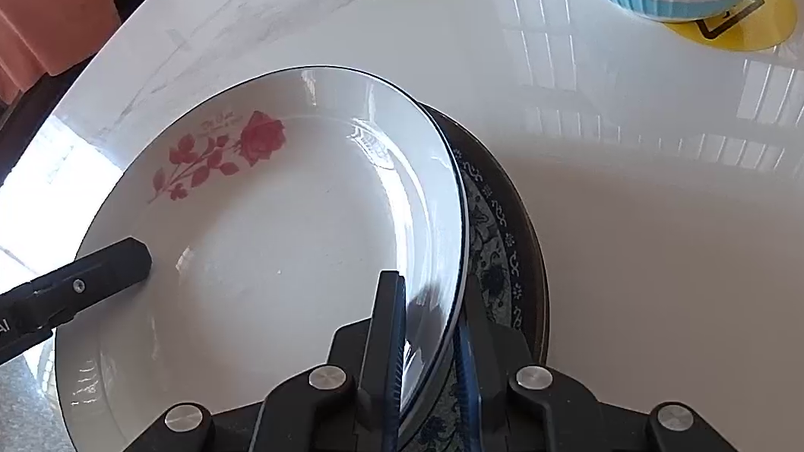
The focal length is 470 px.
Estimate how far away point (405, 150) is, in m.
0.15
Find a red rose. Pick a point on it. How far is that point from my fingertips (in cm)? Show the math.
Where the fingertips would meet: at (427, 296), depth ≈ 12.9 cm
Red rose: at (263, 136), depth ≈ 18.8 cm
Forward = object depth - fingertip depth = 18.8 - 12.9 = 5.9 cm
Right of the fingertips ≈ -6.8 cm
Down from the fingertips ≈ -5.0 cm
Straight-line distance = √(forward² + right² + down²) = √(5.9² + (-6.8)² + (-5.0)²) = 10.3 cm
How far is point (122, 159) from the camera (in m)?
0.30
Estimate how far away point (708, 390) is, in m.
0.12
